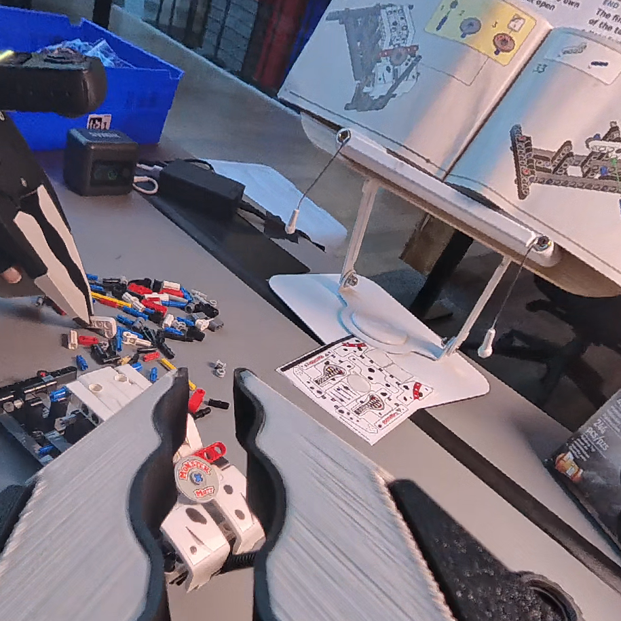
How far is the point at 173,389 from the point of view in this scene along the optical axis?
0.395ft

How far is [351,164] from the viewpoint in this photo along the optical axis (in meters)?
0.549

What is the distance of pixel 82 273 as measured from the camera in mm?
421

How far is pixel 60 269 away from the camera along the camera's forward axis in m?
0.392

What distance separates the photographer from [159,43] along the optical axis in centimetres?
546.2

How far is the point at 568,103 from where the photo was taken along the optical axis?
48.0 centimetres

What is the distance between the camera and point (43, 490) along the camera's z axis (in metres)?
0.082

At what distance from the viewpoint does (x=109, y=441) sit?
0.098 m

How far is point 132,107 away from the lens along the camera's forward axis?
793 mm
